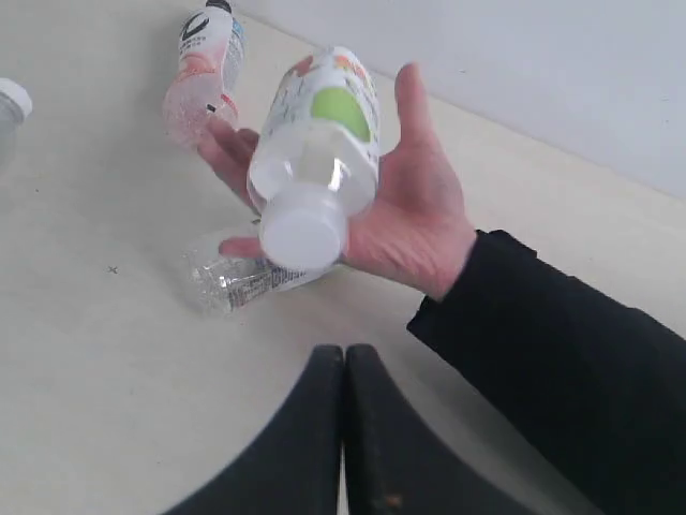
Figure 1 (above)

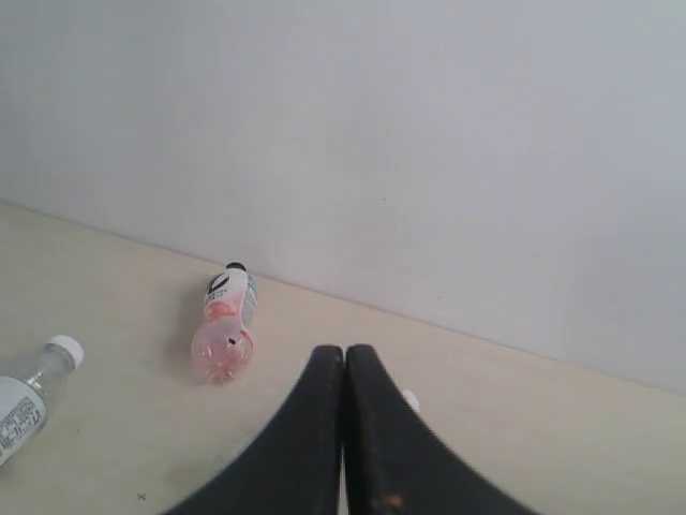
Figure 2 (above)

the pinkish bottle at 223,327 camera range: 575mm
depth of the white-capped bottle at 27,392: 476mm
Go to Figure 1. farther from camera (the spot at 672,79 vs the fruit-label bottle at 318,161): The spot at 672,79
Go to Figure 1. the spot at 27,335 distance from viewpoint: 378mm
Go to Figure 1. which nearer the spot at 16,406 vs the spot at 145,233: The spot at 16,406
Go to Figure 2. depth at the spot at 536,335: 674mm
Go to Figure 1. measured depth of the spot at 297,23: 637mm
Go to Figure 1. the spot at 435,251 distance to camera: 301mm
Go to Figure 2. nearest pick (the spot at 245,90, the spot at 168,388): The spot at 168,388
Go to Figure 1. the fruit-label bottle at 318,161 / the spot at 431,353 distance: 253mm
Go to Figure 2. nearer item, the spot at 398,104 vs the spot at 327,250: The spot at 398,104
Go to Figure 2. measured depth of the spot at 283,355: 640mm
